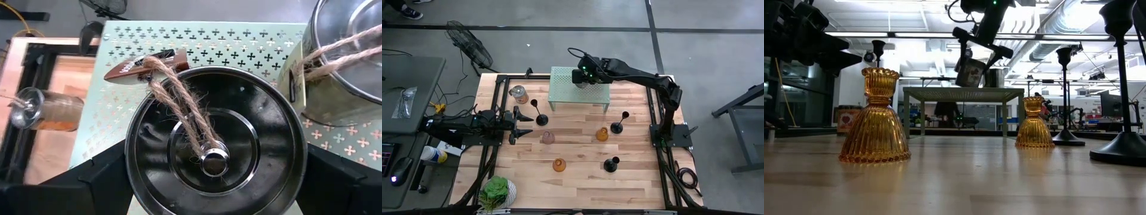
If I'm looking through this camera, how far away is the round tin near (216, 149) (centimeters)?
8.3 cm

